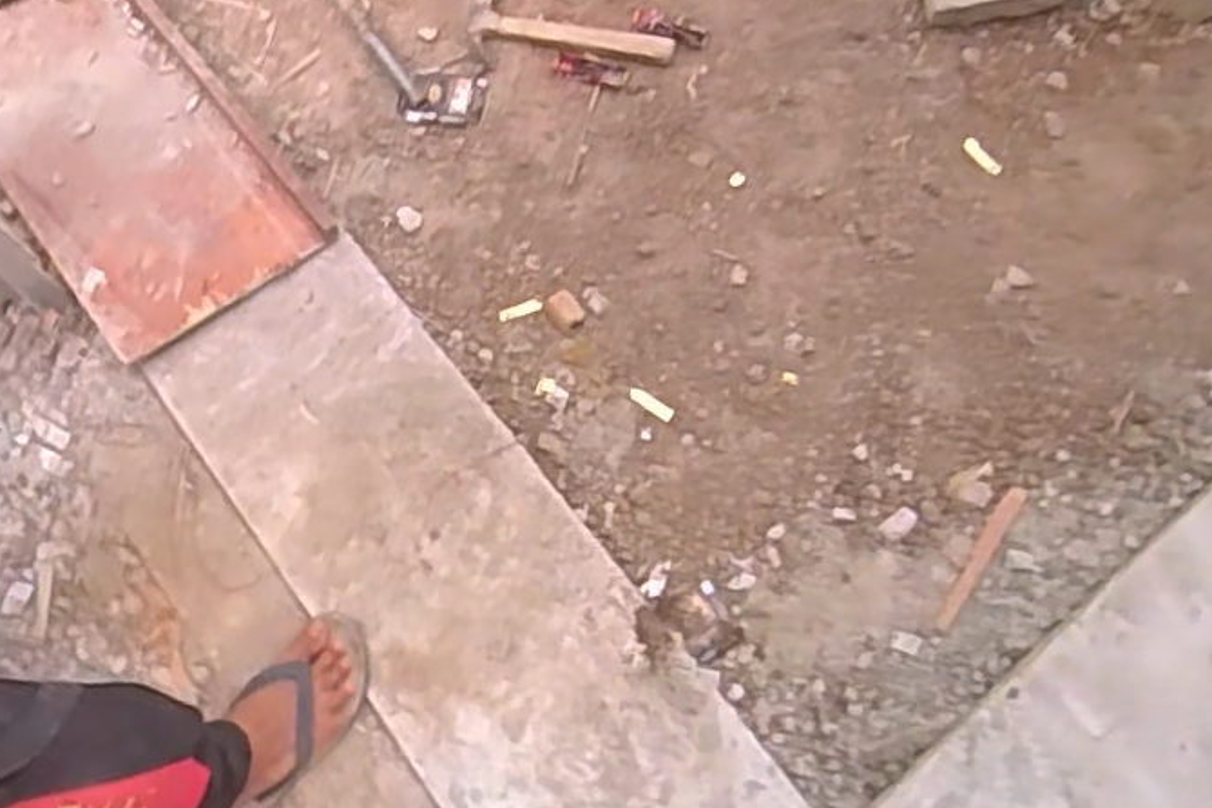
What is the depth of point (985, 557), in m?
1.260
